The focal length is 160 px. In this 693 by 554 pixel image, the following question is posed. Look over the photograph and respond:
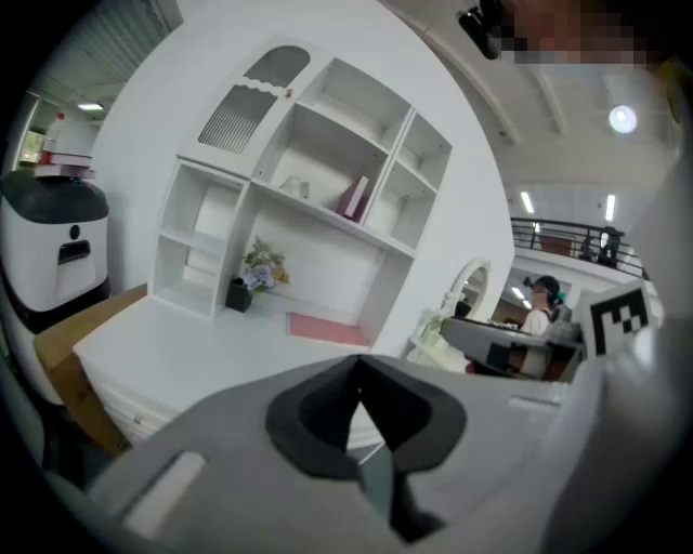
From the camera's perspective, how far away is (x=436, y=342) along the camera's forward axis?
1074 millimetres

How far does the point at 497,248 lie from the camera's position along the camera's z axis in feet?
4.506

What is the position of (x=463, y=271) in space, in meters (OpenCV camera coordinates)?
(0.905, -0.025, 1.168)

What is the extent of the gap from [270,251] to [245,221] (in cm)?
18.2

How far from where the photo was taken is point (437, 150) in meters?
0.685

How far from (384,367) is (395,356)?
128.1 cm

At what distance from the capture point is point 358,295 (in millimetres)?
911

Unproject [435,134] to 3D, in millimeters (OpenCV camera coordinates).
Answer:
(402, -668, 587)

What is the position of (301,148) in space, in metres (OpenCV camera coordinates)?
(-0.227, -0.571, 0.619)

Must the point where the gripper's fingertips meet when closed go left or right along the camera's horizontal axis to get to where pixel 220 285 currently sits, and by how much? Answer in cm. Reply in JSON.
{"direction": "left", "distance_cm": 46.2}

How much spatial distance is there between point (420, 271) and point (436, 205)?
1.574 ft

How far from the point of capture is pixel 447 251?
3.566 feet

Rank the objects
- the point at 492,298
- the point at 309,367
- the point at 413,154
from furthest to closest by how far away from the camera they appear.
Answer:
the point at 492,298, the point at 413,154, the point at 309,367

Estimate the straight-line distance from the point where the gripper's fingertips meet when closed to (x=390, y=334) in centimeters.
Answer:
107.8

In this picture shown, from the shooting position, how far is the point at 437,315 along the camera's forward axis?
1.141m

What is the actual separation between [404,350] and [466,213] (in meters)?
1.174

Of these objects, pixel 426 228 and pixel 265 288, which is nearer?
pixel 265 288

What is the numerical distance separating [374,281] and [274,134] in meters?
0.802

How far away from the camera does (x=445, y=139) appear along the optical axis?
1.923ft

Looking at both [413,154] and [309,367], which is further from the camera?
[413,154]

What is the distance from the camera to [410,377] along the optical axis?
0.071 meters

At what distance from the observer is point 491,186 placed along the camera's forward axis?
1.128 meters

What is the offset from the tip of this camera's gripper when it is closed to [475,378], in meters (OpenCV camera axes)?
(0.050, -0.004, -0.052)

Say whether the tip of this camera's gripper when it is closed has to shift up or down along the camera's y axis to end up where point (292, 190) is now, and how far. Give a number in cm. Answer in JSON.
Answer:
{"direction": "up", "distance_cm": 35.9}

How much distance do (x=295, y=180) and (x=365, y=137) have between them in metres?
0.300

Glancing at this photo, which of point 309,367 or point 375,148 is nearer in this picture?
point 309,367

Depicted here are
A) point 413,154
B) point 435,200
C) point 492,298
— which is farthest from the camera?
point 492,298
